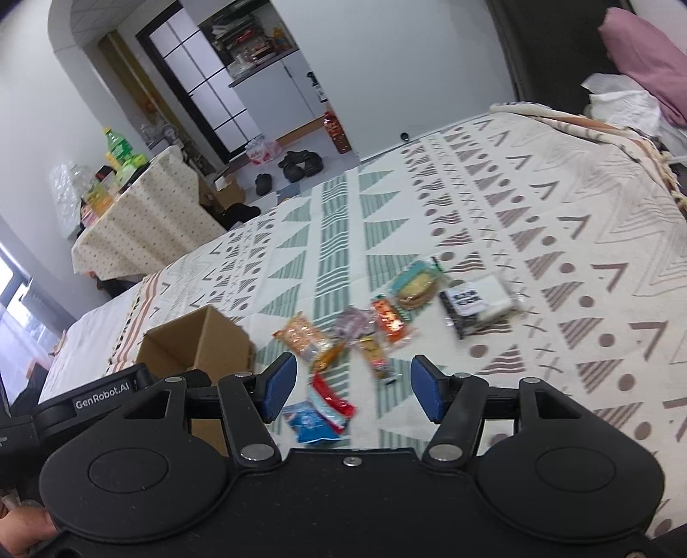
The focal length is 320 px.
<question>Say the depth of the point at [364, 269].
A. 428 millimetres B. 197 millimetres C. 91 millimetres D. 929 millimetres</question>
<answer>A</answer>
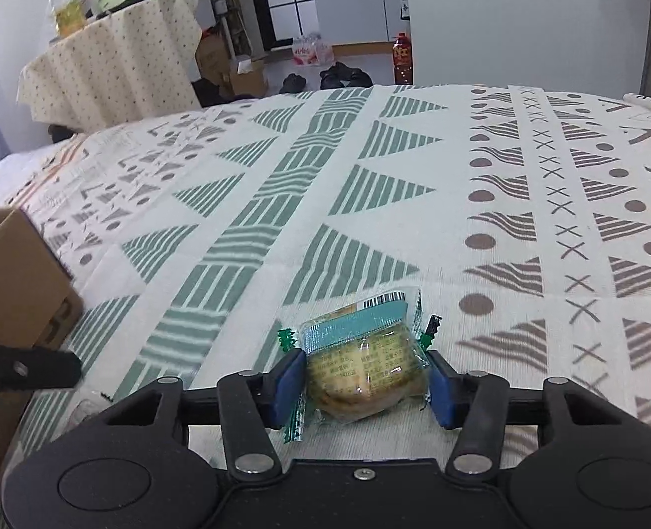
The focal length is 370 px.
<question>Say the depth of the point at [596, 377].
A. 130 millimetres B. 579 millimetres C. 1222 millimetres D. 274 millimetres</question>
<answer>A</answer>
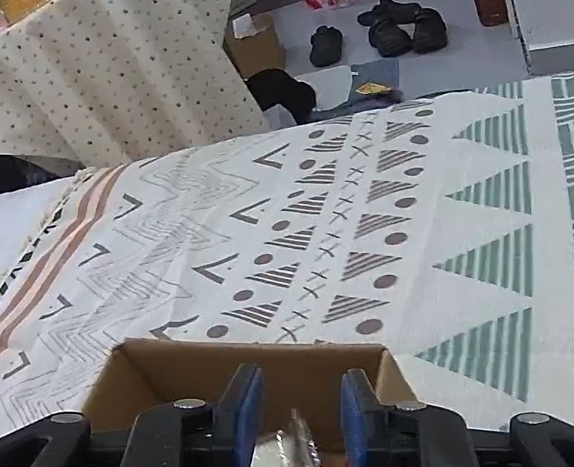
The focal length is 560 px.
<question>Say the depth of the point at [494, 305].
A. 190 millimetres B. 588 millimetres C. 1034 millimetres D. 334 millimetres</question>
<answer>D</answer>
